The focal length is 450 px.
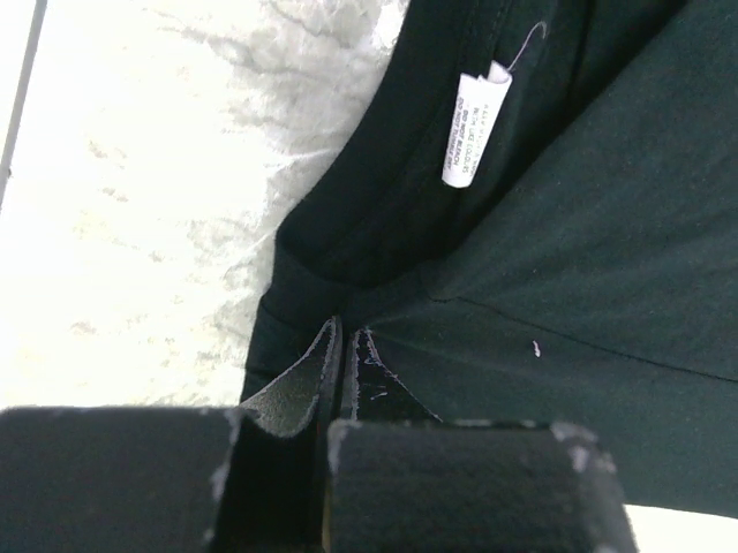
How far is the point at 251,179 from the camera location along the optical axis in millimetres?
140

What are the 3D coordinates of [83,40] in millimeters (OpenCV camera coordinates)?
(-76, -64, 119)

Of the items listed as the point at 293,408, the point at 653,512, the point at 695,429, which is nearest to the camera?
the point at 293,408

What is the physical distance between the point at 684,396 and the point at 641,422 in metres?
0.021

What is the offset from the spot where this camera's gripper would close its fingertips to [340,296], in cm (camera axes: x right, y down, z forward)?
(-0.3, -1.2, 0.7)

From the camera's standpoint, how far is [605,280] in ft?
0.514

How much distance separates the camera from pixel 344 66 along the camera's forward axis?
0.417 ft

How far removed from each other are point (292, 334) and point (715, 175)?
0.486ft

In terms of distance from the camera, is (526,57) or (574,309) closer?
(526,57)

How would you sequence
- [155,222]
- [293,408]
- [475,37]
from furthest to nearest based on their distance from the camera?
[155,222] → [475,37] → [293,408]

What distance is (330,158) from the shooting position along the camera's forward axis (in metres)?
0.139

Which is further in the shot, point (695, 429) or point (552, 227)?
point (695, 429)

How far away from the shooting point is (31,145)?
13.0 cm

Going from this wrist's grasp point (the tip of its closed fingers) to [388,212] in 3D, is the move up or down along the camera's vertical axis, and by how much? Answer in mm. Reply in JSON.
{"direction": "up", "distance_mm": 39}

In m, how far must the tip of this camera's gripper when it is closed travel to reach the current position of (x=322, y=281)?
0.019

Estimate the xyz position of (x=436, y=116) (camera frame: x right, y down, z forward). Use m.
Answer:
(0.020, -0.048, 0.132)

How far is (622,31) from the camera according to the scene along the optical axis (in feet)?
0.406

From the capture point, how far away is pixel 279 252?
0.487ft

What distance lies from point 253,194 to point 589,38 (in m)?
0.108

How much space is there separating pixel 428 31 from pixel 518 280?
0.271 feet

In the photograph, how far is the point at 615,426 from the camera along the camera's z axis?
199 millimetres

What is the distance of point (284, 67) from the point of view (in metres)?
0.126

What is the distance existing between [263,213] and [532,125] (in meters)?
0.087

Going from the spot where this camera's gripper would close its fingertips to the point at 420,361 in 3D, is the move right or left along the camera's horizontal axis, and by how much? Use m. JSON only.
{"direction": "right", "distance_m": 0.026}

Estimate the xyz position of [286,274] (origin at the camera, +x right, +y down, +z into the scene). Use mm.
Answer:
(-27, -2, 152)

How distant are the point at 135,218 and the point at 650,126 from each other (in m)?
0.161

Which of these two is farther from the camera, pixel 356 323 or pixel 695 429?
pixel 695 429
